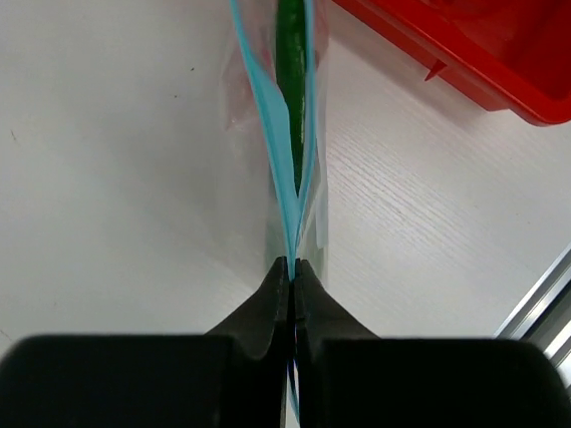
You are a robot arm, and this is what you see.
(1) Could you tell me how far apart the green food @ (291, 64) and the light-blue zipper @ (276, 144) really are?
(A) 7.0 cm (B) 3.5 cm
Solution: B
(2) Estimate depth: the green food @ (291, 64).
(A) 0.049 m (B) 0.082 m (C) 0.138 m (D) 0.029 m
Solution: C
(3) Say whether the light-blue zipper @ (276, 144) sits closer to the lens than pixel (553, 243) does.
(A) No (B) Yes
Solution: B
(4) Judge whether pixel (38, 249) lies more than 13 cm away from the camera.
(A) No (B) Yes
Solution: B
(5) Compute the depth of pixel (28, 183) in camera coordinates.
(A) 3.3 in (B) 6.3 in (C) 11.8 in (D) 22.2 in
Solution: C
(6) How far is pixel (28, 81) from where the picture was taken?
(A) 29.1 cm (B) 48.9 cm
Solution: A
